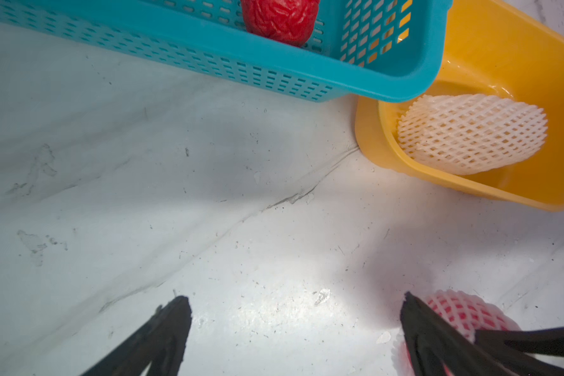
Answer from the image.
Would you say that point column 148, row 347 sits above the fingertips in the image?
no
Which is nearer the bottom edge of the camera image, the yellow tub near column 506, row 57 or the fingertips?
the fingertips
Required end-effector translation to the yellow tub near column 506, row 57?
23.1cm right, then 10.2cm up, then 21.1cm forward
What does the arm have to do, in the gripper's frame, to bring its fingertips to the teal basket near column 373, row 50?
5.7cm right, then 10.2cm up, then 13.1cm forward
